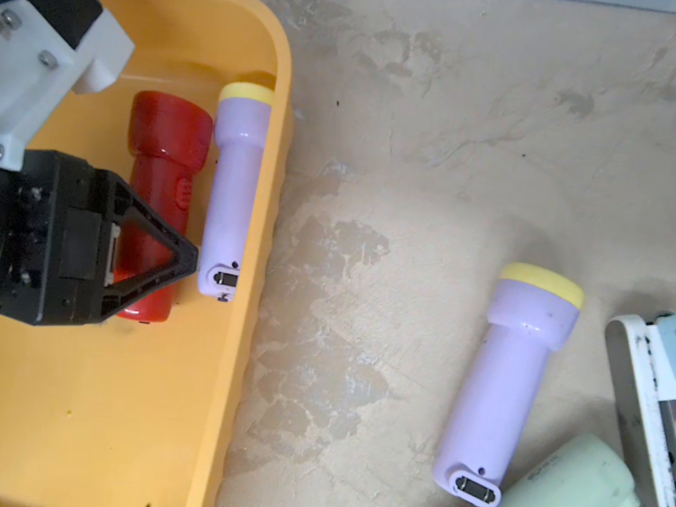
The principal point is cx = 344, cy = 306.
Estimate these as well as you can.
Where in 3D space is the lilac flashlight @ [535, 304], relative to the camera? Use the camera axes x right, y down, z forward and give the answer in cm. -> [10.0, 0.1, 23.9]
